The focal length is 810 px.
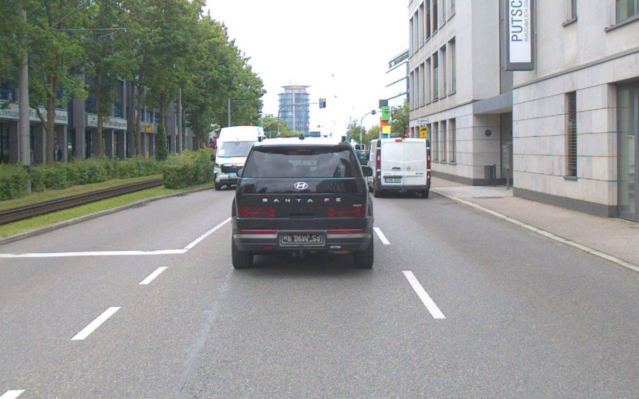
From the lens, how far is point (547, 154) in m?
22.0

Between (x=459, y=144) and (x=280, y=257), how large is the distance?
86.9ft

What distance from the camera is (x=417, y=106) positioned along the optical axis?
52019 mm

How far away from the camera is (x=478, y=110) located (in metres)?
31.5

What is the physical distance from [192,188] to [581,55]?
2090cm

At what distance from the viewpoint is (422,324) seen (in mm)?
7372

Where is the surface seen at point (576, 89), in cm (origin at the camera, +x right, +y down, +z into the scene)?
(619, -252, 1930)

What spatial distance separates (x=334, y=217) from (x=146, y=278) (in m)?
2.59

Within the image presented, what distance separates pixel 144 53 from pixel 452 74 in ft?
63.6

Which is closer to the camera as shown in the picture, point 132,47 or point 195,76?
point 132,47

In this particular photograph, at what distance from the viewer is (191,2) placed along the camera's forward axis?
55.6 m

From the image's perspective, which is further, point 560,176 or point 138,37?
point 138,37

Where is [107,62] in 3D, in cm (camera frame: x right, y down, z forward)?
(-1154, -710, 4354)

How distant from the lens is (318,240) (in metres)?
9.67

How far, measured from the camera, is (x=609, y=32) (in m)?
17.1

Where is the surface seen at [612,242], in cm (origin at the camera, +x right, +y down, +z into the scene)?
(480, 67, 1325)

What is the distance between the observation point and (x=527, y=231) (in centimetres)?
1586

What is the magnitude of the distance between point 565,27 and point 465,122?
14188 mm

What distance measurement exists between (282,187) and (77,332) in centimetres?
316

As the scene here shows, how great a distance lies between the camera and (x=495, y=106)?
28184 millimetres

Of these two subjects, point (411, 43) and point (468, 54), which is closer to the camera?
point (468, 54)

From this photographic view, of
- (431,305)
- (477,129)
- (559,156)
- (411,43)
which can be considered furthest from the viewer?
(411,43)

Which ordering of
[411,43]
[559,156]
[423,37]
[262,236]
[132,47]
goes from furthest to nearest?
[411,43] > [423,37] > [132,47] > [559,156] > [262,236]
